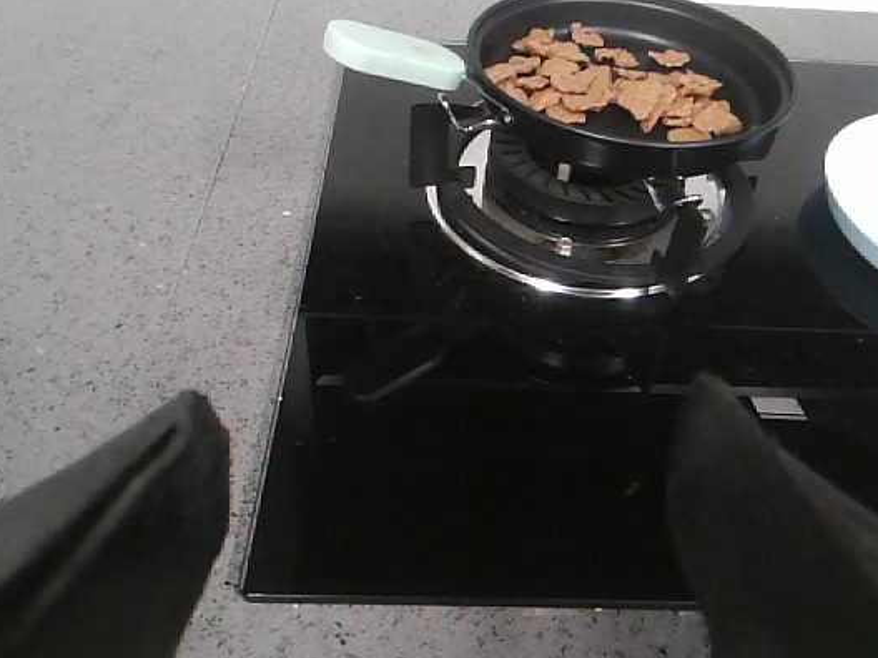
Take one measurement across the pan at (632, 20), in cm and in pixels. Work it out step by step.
Actual size: about 22.3 cm
Edge pixels: (324, 39), (792, 105)
Apparent size = sqrt((792 - 324)^2 + (105 - 39)^2) = 473 px
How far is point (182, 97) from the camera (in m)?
0.524
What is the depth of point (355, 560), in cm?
30.1
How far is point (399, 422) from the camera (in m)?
0.346
